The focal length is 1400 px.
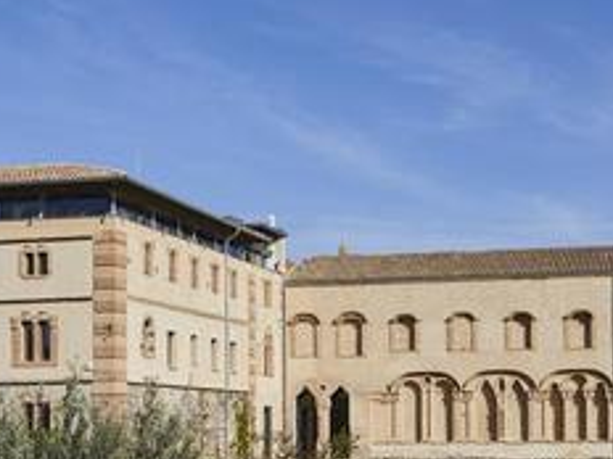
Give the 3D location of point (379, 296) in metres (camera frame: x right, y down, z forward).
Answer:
(2.25, 2.08, 43.20)

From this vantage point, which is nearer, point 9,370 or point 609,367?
point 9,370

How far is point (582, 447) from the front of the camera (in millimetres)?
40795

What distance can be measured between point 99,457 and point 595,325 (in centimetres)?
3013

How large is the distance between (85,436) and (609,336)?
98.2 feet

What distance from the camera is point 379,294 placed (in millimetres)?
43200

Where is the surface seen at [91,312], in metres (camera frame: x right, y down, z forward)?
(-4.86, 1.91, 32.47)

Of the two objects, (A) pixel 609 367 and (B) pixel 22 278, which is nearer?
(B) pixel 22 278

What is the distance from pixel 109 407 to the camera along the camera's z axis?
14431 mm

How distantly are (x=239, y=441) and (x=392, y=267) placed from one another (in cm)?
829

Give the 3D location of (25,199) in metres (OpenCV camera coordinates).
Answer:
(-6.45, -0.68, 33.25)

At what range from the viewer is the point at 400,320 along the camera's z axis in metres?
43.0

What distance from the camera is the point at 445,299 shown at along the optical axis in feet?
139

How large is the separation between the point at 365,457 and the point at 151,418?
2994 cm

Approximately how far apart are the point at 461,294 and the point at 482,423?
4008mm

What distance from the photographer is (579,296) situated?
4112cm

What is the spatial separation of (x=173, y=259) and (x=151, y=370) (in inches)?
120

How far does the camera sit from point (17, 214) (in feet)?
109

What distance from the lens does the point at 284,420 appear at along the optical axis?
143ft

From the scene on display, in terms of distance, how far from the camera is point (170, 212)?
3566 centimetres

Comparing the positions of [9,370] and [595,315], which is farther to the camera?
[595,315]
